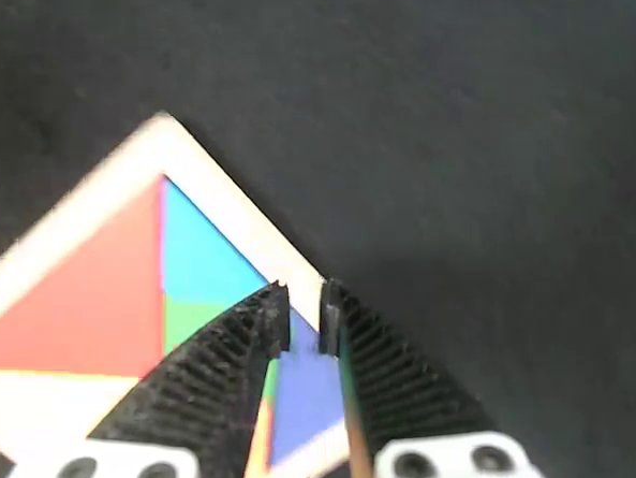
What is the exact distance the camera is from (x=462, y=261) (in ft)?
0.520

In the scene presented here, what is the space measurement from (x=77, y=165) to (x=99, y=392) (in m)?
0.076

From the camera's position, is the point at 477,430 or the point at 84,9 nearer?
the point at 477,430

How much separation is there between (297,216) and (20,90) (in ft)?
0.278

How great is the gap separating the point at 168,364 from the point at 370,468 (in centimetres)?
4.5

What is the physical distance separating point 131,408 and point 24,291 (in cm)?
8.8

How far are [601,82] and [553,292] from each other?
0.222 ft

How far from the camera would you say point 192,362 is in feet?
0.328

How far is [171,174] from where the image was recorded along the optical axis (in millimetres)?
144

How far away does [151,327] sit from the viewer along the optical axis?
0.519 ft

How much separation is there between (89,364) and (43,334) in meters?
0.017

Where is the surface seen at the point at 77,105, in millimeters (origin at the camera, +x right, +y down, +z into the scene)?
(-68, -37, 138)

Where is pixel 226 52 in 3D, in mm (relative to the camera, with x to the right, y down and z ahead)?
(-25, -52, 135)

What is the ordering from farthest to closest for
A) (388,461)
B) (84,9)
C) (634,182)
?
1. (634,182)
2. (84,9)
3. (388,461)

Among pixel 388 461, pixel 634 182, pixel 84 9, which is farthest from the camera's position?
pixel 634 182

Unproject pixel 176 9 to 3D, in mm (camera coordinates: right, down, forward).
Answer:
(-38, -62, 132)

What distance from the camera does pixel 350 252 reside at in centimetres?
15.6

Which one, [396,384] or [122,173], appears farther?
[122,173]

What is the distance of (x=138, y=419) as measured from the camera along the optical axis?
0.085m

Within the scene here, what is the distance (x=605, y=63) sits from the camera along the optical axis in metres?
0.143

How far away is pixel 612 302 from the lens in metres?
0.166

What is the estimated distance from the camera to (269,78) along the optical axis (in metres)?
0.138
